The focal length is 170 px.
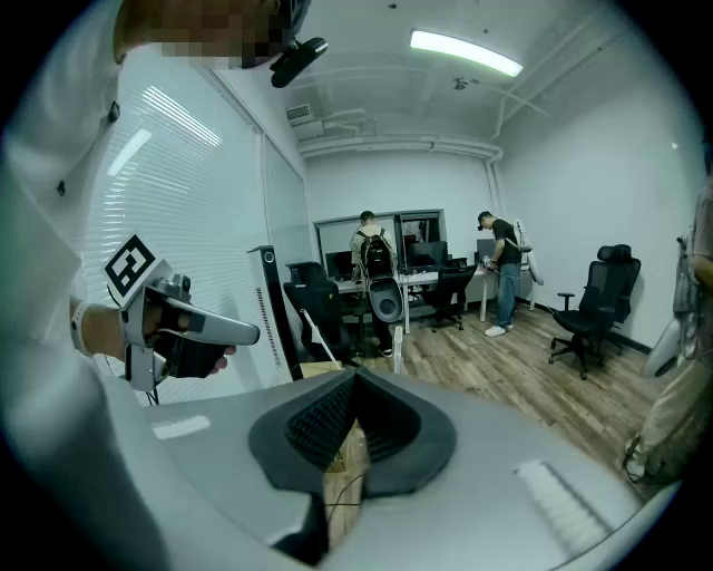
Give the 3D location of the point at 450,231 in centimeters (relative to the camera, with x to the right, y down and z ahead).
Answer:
(168.7, -94.4, 266.5)

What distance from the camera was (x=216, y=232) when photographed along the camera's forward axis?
0.741 meters

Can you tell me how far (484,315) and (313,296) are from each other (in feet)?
8.236

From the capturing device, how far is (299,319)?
5.887 ft

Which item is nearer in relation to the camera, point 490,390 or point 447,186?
point 490,390

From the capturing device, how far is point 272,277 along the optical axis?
0.702m

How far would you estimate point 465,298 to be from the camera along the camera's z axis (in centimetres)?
210.6

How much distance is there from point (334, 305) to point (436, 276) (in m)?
1.702

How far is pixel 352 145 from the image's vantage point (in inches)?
86.62

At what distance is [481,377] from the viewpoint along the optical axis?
119.2 cm

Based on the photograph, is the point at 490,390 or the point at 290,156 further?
the point at 290,156

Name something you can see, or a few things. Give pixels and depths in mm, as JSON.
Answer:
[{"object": "floor", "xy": [468, 363], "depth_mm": 1436}]

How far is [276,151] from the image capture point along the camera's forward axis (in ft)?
4.691

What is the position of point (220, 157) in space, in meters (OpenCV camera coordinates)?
(-0.820, -0.774, 0.712)

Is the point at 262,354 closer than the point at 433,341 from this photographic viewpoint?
Yes

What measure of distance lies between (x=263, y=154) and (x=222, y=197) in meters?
0.761

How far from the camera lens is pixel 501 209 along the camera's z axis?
8.202 feet

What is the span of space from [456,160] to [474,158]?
0.451m
